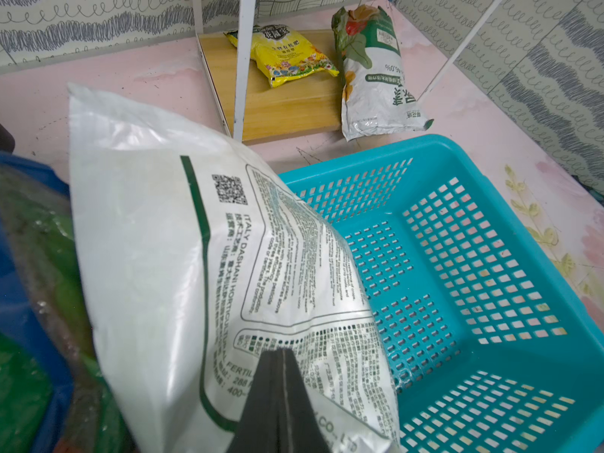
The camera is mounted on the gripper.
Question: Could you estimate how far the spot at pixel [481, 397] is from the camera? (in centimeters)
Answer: Looks like 26.4 cm.

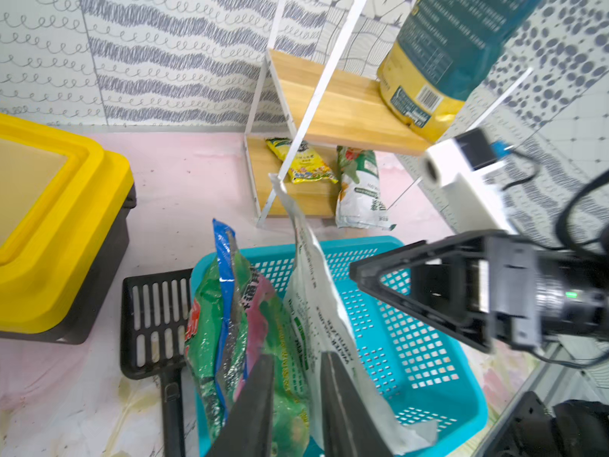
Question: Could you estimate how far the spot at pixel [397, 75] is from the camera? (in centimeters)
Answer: Looks like 44.6 cm.

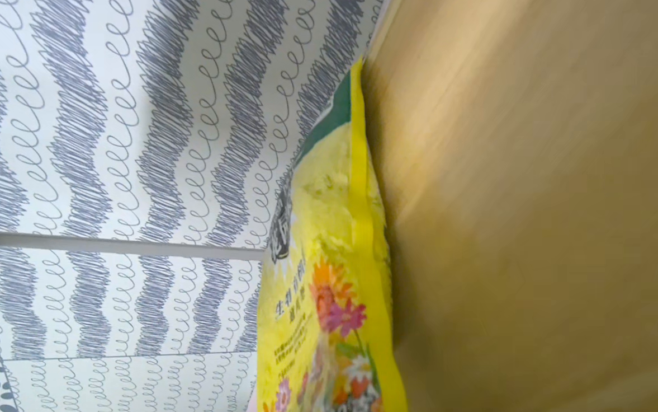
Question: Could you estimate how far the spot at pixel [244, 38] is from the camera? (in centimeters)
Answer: Looks like 27.7 cm.

